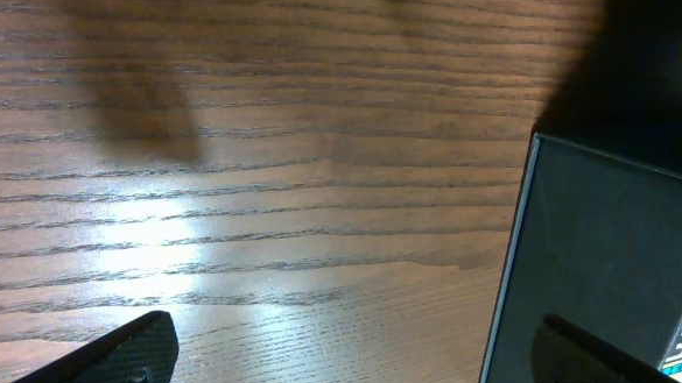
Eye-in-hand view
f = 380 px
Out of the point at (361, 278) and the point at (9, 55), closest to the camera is the point at (9, 55).
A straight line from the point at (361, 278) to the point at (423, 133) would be 7.3 centimeters long.
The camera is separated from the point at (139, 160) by 13.0 centimeters.
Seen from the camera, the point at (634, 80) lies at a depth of 18.6 centimeters.
